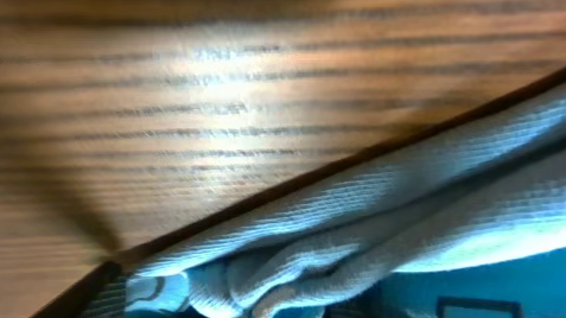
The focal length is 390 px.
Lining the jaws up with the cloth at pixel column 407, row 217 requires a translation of 3.6 centimeters to the right and 2.6 centimeters up.
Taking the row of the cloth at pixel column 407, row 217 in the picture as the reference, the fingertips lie below it.
